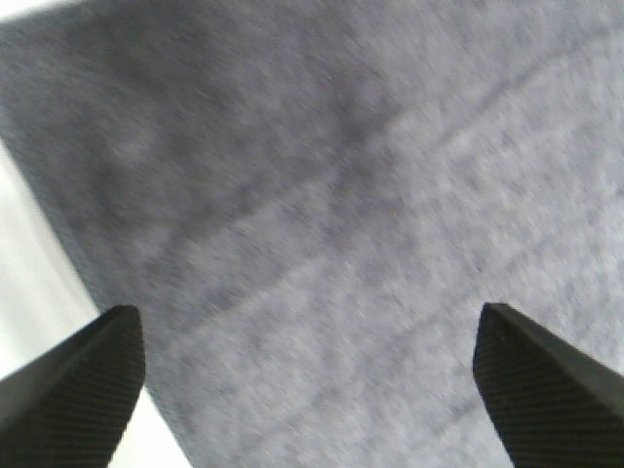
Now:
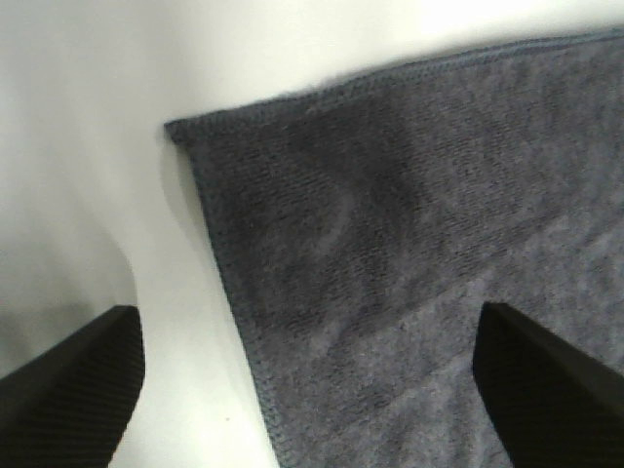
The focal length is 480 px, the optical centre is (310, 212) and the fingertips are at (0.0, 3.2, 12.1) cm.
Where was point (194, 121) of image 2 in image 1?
out of view
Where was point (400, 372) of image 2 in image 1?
[247, 276]
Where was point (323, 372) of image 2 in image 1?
[160, 277]
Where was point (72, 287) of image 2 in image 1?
out of view
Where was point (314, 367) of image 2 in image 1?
[149, 271]
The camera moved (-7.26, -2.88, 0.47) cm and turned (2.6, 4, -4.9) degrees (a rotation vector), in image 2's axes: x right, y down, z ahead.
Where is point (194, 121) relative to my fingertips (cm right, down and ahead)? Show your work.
In image 1: out of view, so can't triangulate
Depth ≈ 13.2 cm
Right of the camera = (x − centre x) × depth / focal length = (194 − 310) × 13.2 / 480 = -3.2 cm
Down from the camera = (y − centre y) × depth / focal length = (121 − 212) × 13.2 / 480 = -2.5 cm
Offset = (right, down, depth) − fingertips = (-3.2, -2.5, 13.2) − (0.0, 3.2, 12.1) = (-3.2, -5.7, 1.1) cm
Between the fingers? no
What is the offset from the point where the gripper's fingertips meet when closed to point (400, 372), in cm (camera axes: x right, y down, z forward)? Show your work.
In image 1: (247, 276)
Lens distortion: small
Corrected for the turn = (247, 276) rotated by (-2.6, -4, 4.9) degrees = (206, 292)
Shift in x = 206 − 400 = -194 px
Pixels from centre = 206 − 310 = -104 px
Depth = (focal length × move right − pixels from centre × move ahead) / shift = (480 × (-7.26) − (-104) × 0.47) / (-194) = (-3484.8 − (-48.88)) / (-194) = -3435.92 / (-194) = 17.7 cm
Right of the camera = (x − centre x) × depth / focal length = (400 − 310) × 17.7 / 480 = 3.3 cm
Down from the camera = (y − centre y) × depth / focal length = (372 − 212) × 17.7 / 480 = 5.9 cm
Offset = (right, down, depth) − fingertips = (3.3, 5.9, 17.7) − (0.0, 3.2, 12.1) = (3.3, 2.7, 5.6) cm
Between the fingers? no
